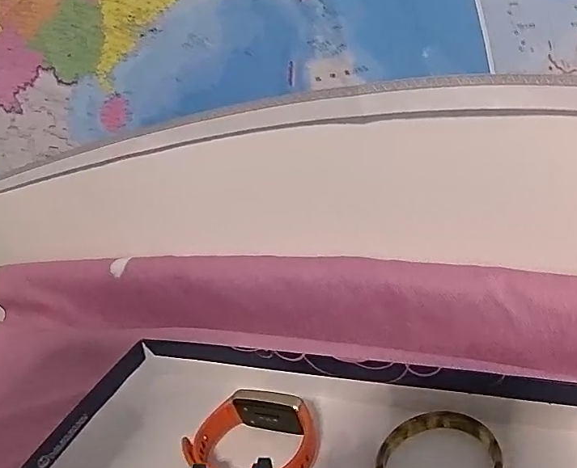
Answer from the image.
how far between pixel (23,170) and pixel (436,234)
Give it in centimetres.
41

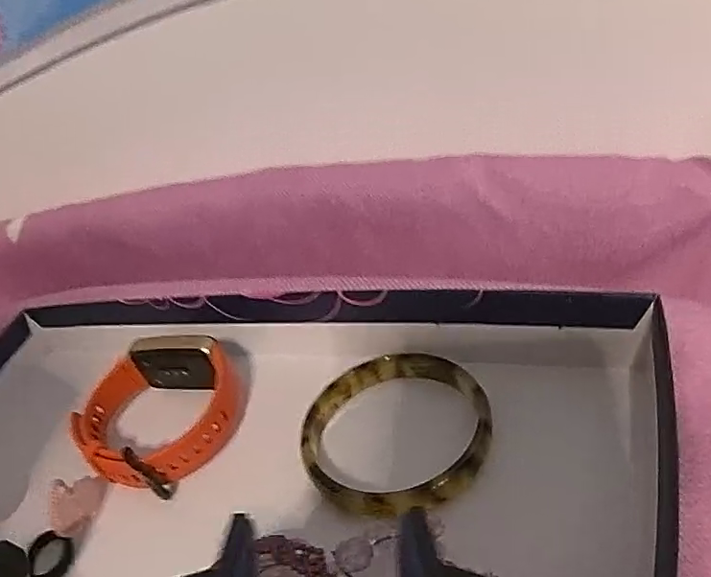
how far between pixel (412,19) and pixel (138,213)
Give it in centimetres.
19

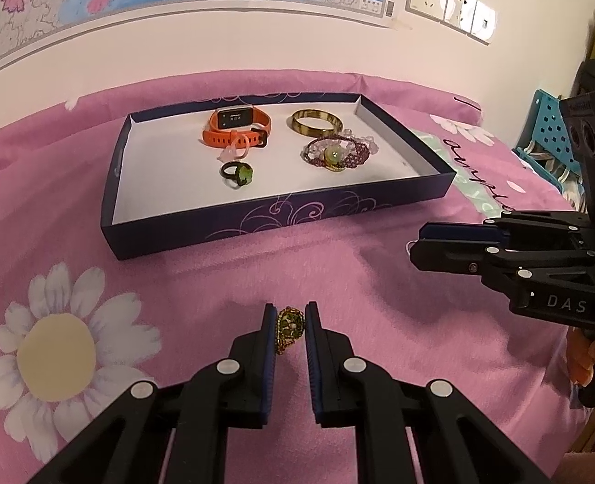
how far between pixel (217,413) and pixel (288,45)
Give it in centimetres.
43

